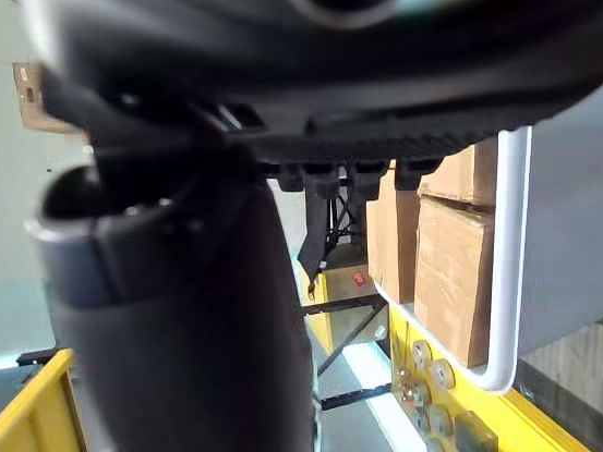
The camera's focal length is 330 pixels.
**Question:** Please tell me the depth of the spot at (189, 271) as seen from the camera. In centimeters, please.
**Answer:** 5.3

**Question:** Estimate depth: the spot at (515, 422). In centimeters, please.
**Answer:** 74.2

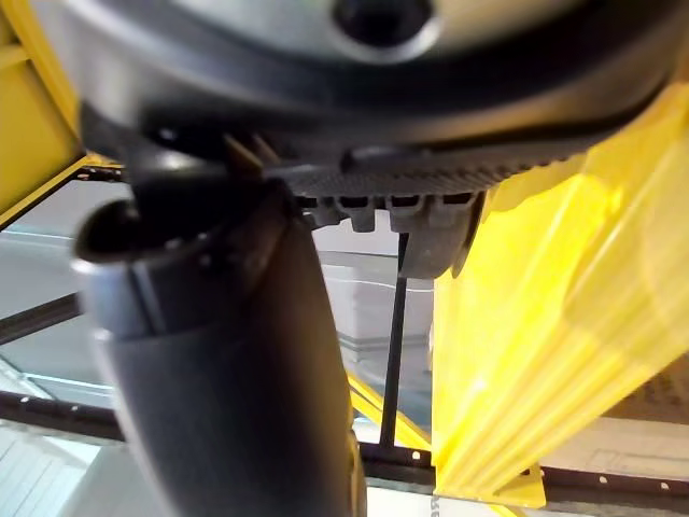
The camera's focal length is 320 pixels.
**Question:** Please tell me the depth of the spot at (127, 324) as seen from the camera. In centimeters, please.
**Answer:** 5.0

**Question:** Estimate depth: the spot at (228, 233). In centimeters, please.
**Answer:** 5.0

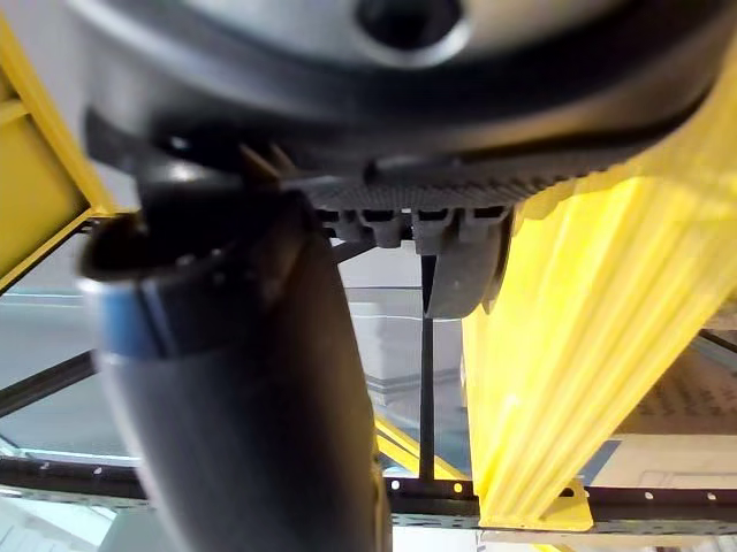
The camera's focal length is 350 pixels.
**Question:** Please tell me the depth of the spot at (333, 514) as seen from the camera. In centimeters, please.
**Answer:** 6.5

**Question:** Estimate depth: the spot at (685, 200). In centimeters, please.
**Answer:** 8.1

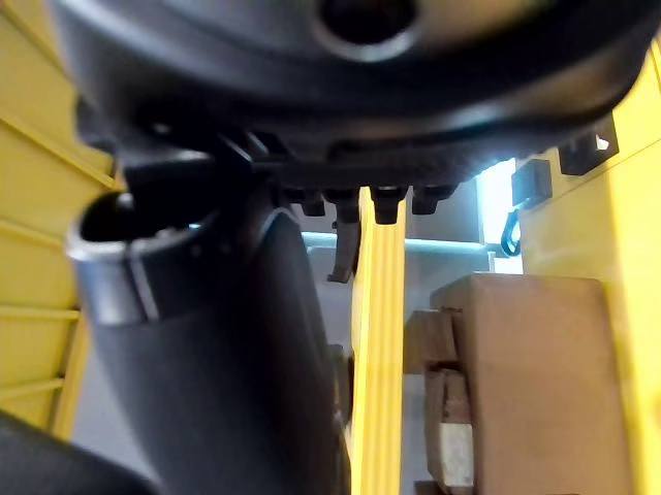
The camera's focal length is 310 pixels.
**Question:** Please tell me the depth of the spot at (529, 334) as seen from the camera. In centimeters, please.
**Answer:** 58.4

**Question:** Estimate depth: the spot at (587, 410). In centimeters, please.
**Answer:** 56.5

